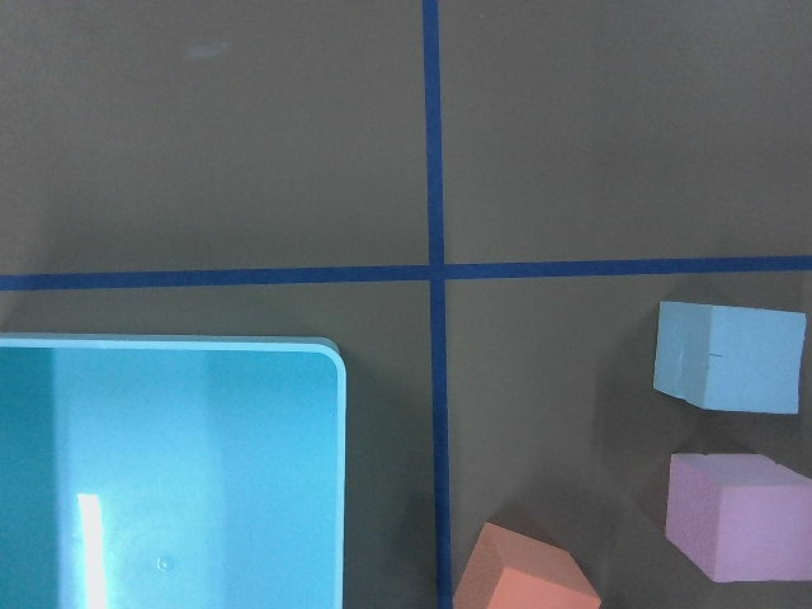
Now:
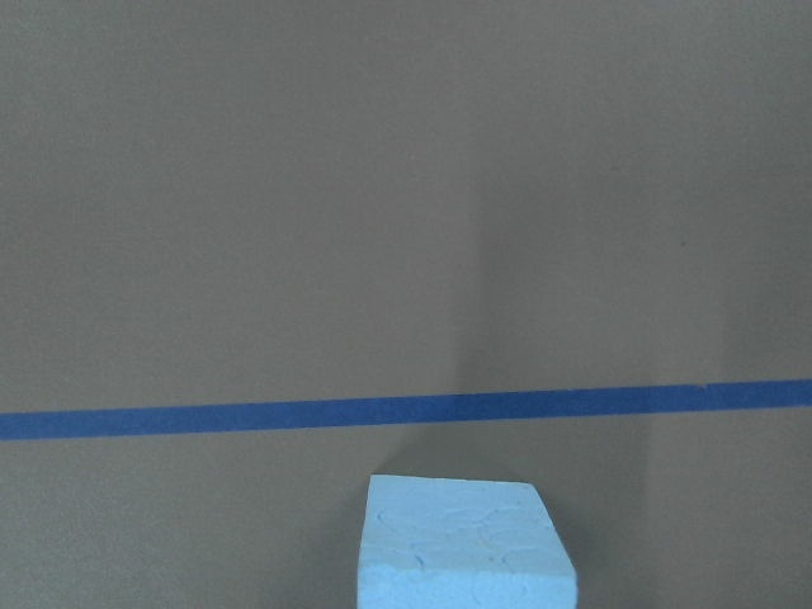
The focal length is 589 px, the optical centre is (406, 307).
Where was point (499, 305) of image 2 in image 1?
[729, 210]
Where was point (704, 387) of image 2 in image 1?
out of view
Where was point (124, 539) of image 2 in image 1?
[525, 336]
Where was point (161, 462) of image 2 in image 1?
[549, 292]
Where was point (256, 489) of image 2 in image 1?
[599, 308]
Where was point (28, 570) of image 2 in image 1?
[469, 354]
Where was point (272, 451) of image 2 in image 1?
[608, 287]
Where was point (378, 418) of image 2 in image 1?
[665, 270]
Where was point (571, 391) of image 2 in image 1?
[764, 257]
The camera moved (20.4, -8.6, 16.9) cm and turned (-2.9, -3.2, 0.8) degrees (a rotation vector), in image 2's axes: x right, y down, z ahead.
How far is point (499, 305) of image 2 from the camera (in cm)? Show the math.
Match in image 1: (729, 210)
Lens distortion: small
Corrected for the turn = (729, 210) rotated by (2.9, 3.2, -0.8) degrees = (775, 170)
Shift in x = 775 - 499 = 276 px
Pixels from centre = 775 - 406 = 369 px
Depth = (focal length * move right - pixels from centre * move ahead) / shift = (589 * 20.4 - 369 * 16.9) / 276 = (12015.6 - 6236.1) / 276 = 5779.5 / 276 = 20.9 cm
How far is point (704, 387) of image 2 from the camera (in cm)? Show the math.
Match in image 1: out of view, so can't triangulate
Depth by eye ≈ 21.0 cm
